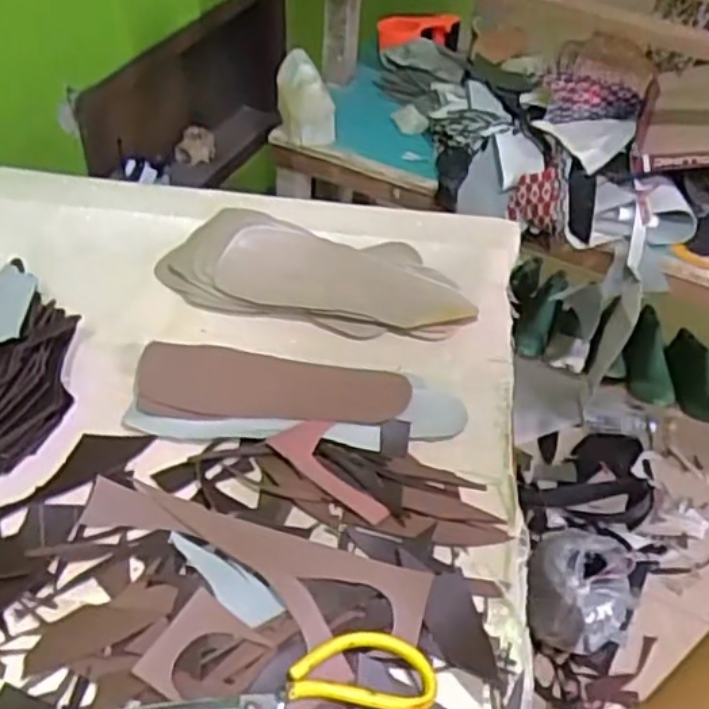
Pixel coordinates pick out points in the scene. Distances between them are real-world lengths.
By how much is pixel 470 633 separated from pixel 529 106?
90.8 centimetres

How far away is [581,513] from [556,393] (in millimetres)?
239

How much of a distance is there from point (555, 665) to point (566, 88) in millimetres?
894

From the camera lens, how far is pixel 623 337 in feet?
3.93

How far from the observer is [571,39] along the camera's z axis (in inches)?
52.59

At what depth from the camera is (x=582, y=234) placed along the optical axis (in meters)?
1.10

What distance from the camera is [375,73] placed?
1.36m

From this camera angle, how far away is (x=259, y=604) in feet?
1.99

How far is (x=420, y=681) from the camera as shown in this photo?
58.4cm

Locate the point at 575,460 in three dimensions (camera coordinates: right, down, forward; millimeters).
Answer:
(431, 207, 1589)

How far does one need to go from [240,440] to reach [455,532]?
201 millimetres

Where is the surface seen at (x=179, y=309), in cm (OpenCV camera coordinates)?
(-17.6, -4.5, 82.8)

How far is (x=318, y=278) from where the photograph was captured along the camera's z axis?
0.85 meters

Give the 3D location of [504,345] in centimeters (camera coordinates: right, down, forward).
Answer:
(15.0, -0.9, 82.1)

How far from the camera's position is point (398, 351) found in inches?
31.61

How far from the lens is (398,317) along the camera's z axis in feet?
2.70

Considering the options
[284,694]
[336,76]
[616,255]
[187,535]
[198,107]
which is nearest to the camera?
[284,694]

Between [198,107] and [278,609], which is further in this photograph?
[198,107]

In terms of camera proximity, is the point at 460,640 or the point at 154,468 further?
the point at 154,468

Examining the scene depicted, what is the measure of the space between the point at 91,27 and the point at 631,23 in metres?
1.09

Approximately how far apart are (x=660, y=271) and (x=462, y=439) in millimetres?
516

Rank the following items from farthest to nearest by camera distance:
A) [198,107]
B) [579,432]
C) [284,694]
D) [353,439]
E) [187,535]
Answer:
[198,107]
[579,432]
[353,439]
[187,535]
[284,694]
